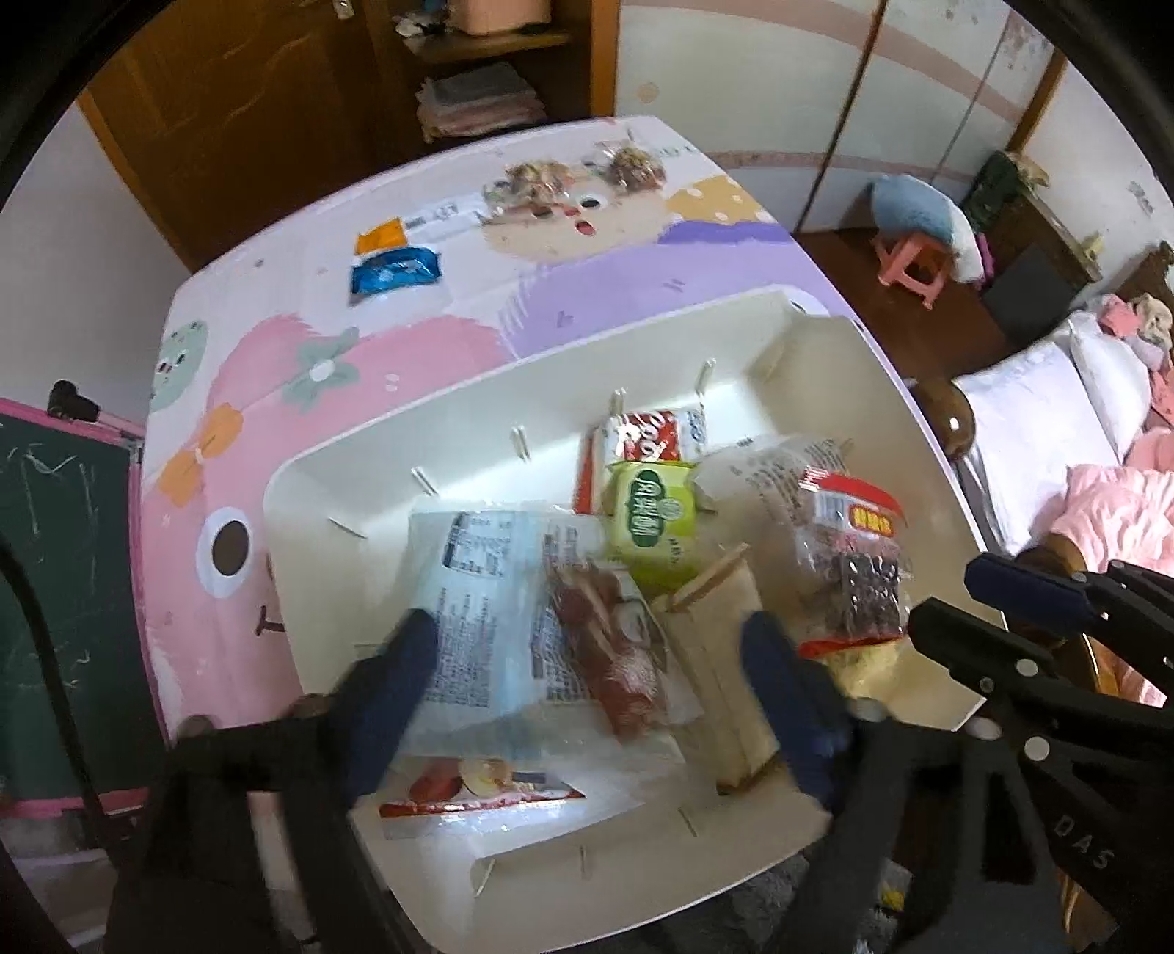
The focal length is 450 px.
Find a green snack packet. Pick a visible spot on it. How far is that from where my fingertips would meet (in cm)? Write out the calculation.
Where the fingertips would meet: pixel (583, 615), depth ≈ 13.1 cm
Green snack packet: pixel (654, 525), depth ≈ 21.7 cm
Ahead = object depth - fingertip depth = 21.7 - 13.1 = 8.6 cm
Right of the fingertips ≈ 3.4 cm
Down from the fingertips ≈ -2.1 cm
Straight-line distance = √(ahead² + right² + down²) = √(8.6² + 3.4² + (-2.1)²) = 9.5 cm
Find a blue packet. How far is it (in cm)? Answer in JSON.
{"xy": [405, 266], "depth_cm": 30.5}
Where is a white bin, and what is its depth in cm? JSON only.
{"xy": [789, 369], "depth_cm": 26.5}
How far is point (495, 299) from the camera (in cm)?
31.4
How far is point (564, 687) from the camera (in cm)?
15.4
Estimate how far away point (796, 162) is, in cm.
94.1
